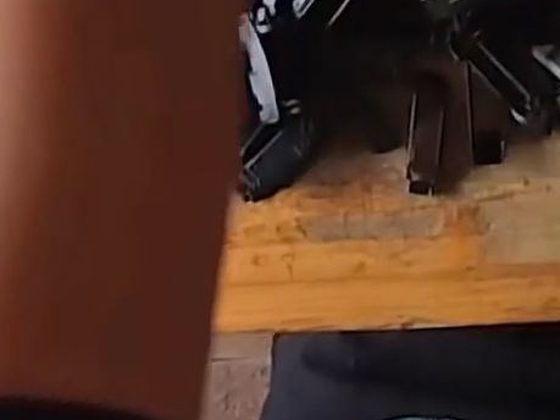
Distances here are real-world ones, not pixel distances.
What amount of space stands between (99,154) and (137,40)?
0.084 feet

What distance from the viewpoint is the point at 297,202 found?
15.10 inches

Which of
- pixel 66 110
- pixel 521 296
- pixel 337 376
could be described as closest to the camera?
pixel 66 110

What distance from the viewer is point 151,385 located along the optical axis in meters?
0.185

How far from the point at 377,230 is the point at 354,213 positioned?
1.4cm

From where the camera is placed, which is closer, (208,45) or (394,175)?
(208,45)

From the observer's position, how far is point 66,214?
6.68 inches

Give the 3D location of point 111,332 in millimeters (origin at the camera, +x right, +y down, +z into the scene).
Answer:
(-34, 25, 176)

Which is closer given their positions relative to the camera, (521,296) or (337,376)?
(521,296)

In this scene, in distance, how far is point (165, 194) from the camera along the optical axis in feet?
0.616

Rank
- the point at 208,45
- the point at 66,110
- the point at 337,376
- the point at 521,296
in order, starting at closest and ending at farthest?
the point at 66,110
the point at 208,45
the point at 521,296
the point at 337,376

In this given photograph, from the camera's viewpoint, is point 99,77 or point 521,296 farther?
point 521,296

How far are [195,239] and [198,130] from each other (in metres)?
0.026

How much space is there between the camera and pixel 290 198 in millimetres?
384

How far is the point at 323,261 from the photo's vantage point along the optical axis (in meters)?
0.381

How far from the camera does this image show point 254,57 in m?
0.354

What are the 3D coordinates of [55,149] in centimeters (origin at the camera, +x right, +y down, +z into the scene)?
(-4.3, -1.2, 16.7)

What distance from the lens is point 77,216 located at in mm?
171

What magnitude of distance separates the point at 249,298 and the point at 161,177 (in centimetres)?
20.5

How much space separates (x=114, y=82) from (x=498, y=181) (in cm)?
23.2

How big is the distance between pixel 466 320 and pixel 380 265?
0.158 ft

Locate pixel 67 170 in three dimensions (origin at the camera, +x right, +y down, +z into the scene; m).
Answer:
(-0.041, -0.008, 0.168)

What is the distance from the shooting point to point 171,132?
0.187 meters
